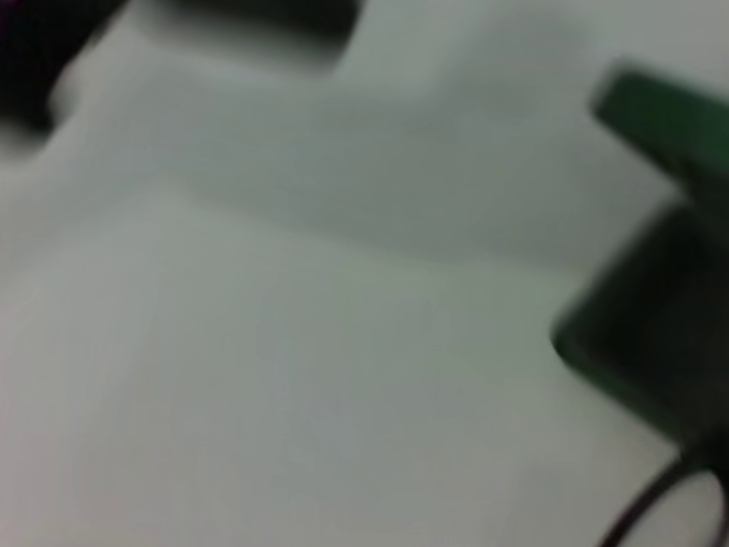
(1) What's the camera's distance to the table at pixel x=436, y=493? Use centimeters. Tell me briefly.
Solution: The depth is 31.4 cm.
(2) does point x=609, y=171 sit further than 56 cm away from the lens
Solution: no
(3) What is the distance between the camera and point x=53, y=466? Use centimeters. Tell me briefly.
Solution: Depth: 39.5 cm.
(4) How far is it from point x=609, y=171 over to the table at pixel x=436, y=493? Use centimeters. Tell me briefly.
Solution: It's about 11.9 cm.
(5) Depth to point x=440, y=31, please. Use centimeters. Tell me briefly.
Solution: 43.5 cm, roughly.
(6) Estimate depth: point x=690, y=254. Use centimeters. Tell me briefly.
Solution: Its depth is about 31.5 cm.
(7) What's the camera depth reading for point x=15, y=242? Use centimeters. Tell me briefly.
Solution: Point x=15, y=242 sits about 49.0 cm away.
